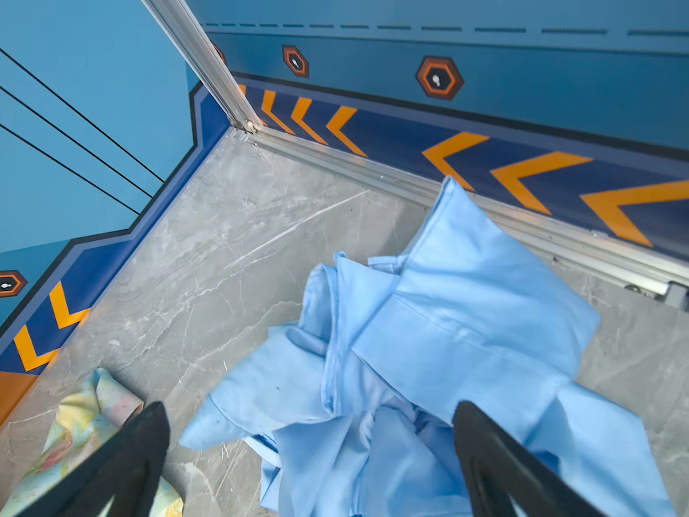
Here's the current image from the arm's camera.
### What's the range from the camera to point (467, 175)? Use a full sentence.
The camera sees point (467, 175) at a depth of 37.3 centimeters.

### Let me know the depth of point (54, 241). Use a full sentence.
The camera is separated from point (54, 241) by 41.2 centimeters.

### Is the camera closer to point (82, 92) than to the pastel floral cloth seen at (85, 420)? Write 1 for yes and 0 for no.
0

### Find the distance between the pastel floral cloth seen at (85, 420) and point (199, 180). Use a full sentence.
The segment joining the pastel floral cloth seen at (85, 420) and point (199, 180) has a length of 37.1 centimeters.

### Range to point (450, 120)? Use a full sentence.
Looking through the camera, point (450, 120) is about 31.8 centimeters away.

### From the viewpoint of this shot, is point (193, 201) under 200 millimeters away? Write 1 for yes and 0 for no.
0

